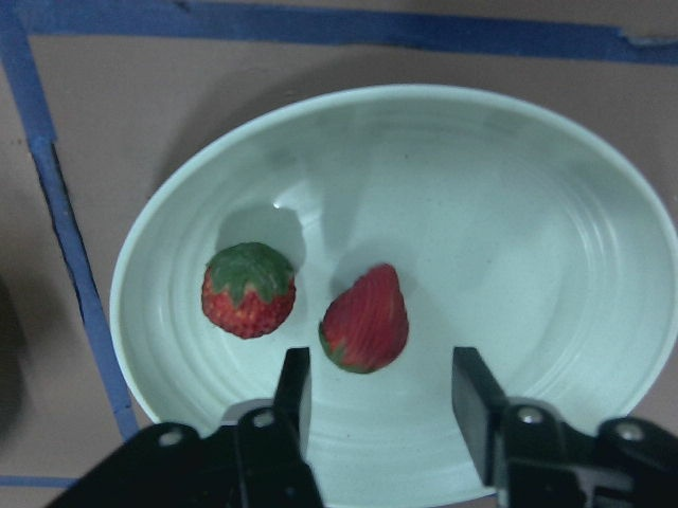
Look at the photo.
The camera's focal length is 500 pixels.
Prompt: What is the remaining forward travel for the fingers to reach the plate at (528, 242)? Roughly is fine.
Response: 2 centimeters

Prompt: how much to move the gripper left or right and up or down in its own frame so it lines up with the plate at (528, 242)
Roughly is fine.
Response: Right 5 centimeters / up 4 centimeters

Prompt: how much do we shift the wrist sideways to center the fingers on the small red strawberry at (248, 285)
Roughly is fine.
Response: Left 4 centimeters

